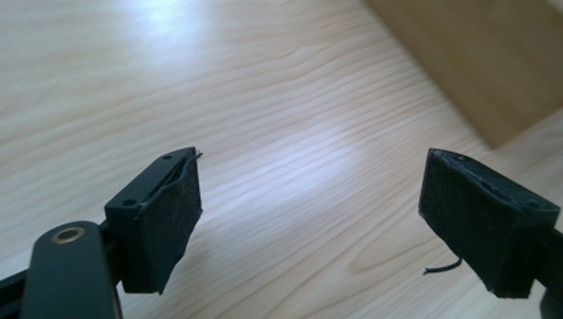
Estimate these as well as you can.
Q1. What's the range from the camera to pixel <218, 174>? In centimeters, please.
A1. 14.2

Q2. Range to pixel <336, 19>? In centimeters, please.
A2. 22.1

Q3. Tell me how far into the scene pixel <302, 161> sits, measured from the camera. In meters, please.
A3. 0.155

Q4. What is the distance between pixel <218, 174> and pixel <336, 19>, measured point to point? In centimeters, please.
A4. 15.8

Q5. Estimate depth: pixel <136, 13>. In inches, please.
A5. 7.1

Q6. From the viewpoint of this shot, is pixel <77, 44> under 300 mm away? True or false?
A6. true

